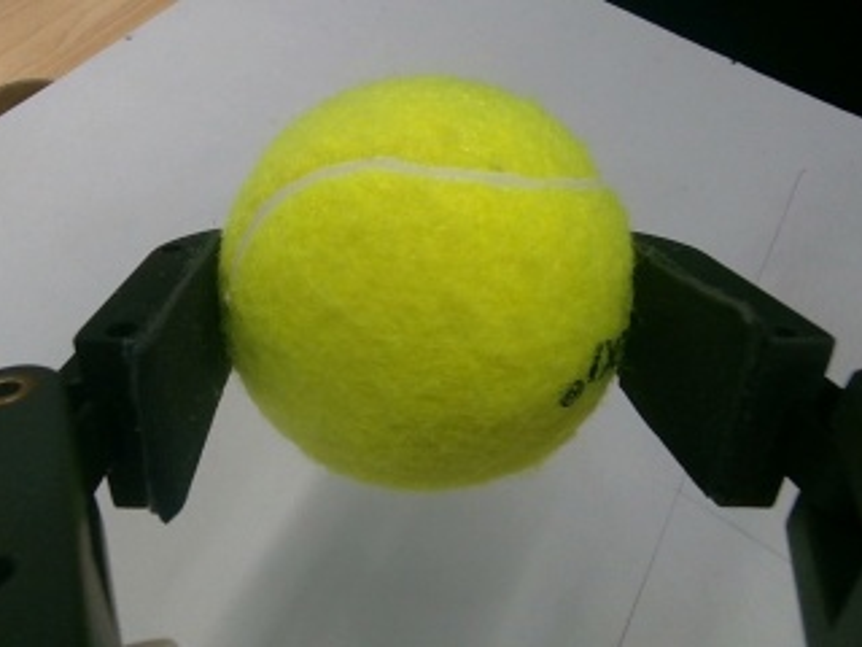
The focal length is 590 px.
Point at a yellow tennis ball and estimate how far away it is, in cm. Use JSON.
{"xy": [424, 276], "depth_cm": 8.1}
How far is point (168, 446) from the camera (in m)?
0.082
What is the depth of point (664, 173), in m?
0.273
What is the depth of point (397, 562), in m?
0.175
